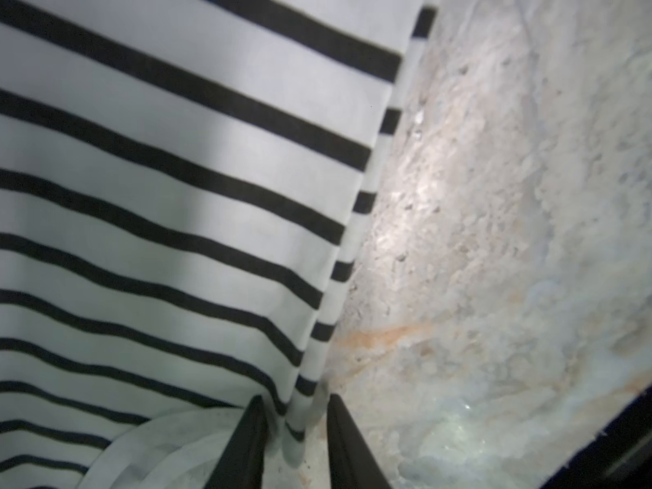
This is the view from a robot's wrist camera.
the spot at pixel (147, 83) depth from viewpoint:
6.1 cm
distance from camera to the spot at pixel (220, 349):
8.9 cm
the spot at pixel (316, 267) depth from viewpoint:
8.1 cm
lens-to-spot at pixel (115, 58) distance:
5.9 cm
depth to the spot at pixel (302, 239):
7.8 cm
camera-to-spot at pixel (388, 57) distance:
6.6 cm
